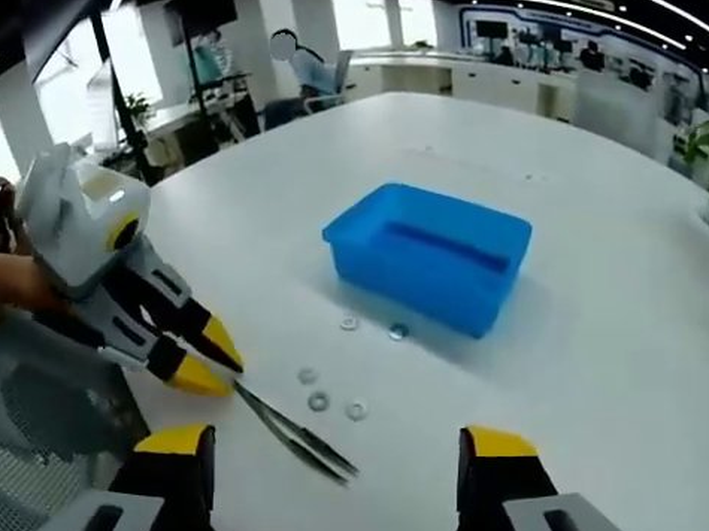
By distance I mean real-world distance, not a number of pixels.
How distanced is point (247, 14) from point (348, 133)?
4.20m

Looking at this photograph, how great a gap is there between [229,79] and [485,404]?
178.9 centimetres

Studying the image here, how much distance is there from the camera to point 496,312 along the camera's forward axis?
21.5 centimetres

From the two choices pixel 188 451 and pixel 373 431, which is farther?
pixel 373 431

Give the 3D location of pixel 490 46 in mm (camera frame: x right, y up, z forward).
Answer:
(2003, 3142, 3448)

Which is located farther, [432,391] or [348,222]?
[348,222]

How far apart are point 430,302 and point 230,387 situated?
175mm

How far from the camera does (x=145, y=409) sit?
0.20 m

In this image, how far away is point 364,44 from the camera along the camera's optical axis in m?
4.10

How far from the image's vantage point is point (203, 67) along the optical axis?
1.31 metres

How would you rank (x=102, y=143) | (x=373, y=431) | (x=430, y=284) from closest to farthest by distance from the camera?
(x=373, y=431), (x=430, y=284), (x=102, y=143)

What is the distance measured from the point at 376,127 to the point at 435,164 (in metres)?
0.27

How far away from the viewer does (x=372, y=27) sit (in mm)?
4040

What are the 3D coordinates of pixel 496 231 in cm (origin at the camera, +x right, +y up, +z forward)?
(14.1, 3.4, 29.1)

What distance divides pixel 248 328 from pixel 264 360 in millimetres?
41

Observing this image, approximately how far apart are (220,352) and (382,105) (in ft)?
3.04

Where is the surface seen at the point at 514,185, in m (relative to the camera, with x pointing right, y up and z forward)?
(0.249, 0.124, 0.436)

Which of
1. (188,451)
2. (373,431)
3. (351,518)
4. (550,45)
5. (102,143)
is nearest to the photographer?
(188,451)

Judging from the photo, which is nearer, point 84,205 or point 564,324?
point 84,205

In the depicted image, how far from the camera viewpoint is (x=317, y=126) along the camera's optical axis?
77.0cm

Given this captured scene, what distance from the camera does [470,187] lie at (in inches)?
17.17

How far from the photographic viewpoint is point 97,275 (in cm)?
14.0

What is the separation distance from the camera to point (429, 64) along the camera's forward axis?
236.1 centimetres
